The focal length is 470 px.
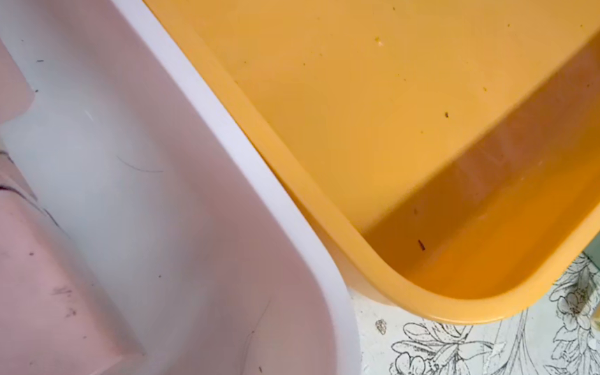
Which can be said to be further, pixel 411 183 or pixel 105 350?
pixel 411 183

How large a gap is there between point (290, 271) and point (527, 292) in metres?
0.079

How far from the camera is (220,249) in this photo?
20.1 centimetres

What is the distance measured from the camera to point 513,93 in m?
0.258

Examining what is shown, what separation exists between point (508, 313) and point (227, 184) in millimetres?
101

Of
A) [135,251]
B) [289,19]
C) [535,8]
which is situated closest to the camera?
[135,251]

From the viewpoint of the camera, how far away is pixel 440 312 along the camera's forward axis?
0.142 m

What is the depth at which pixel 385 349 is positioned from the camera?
20.7 centimetres

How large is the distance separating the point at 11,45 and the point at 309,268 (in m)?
0.162

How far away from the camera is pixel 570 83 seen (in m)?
0.268

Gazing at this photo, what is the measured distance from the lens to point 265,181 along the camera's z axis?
147mm

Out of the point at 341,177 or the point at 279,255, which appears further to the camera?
the point at 341,177

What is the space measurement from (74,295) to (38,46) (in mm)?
133

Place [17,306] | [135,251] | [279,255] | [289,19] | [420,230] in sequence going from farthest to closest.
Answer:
1. [289,19]
2. [420,230]
3. [135,251]
4. [279,255]
5. [17,306]

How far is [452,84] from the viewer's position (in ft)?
0.829

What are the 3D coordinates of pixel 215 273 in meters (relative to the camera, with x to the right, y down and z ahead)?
(-0.034, 0.034, 0.201)

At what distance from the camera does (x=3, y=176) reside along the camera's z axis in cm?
13.5

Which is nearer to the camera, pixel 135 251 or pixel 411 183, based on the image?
pixel 135 251

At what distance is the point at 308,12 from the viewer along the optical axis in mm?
249

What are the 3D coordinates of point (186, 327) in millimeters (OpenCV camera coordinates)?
(-44, 53, 195)

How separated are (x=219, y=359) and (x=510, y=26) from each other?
0.774 feet

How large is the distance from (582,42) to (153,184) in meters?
0.263

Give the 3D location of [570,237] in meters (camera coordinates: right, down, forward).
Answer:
(0.097, 0.017, 0.156)
